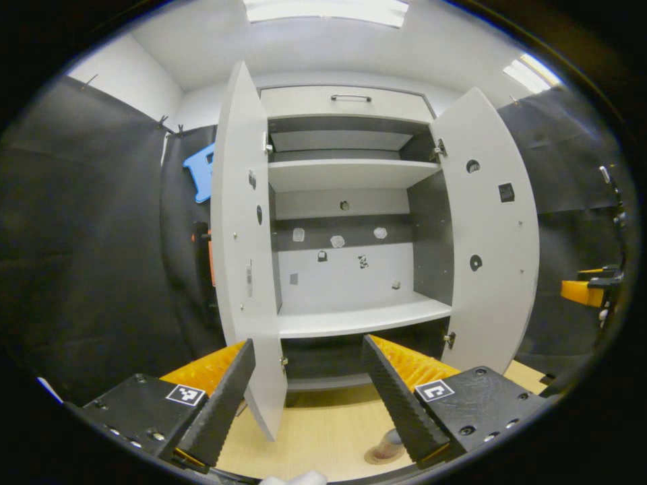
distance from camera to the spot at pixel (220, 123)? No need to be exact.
Depth: 20 cm.
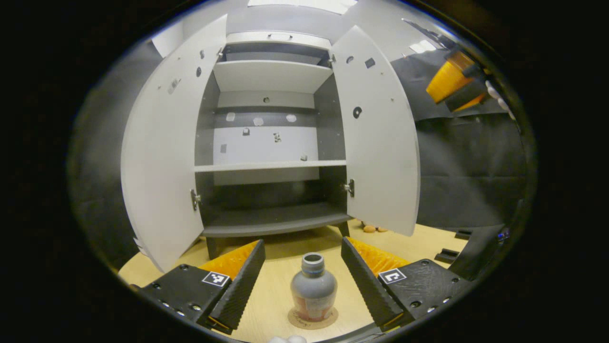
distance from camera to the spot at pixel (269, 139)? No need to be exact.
Depth: 65 cm.
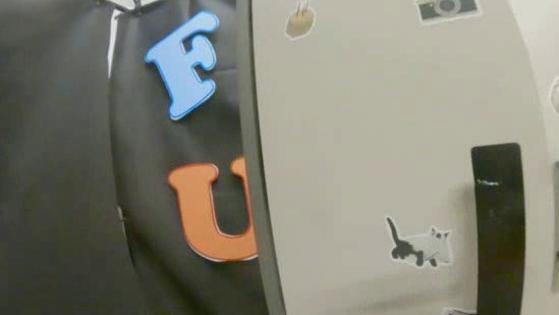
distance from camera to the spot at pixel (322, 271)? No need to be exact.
Depth: 27 cm.
